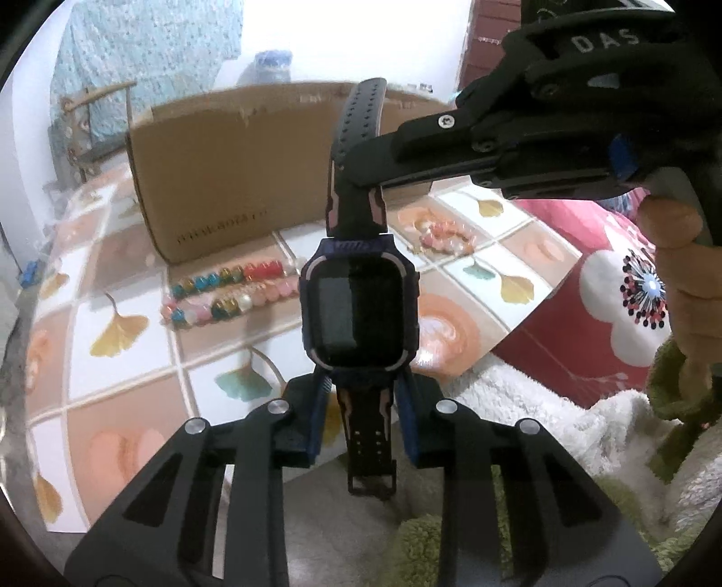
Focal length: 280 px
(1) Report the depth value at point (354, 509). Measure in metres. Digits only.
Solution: 0.093
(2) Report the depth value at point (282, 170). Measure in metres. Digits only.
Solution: 0.191
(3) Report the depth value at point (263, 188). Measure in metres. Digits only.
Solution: 0.191
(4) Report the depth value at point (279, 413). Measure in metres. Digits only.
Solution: 0.075
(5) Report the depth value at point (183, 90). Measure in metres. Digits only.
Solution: 1.138
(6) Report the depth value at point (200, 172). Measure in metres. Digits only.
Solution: 0.151
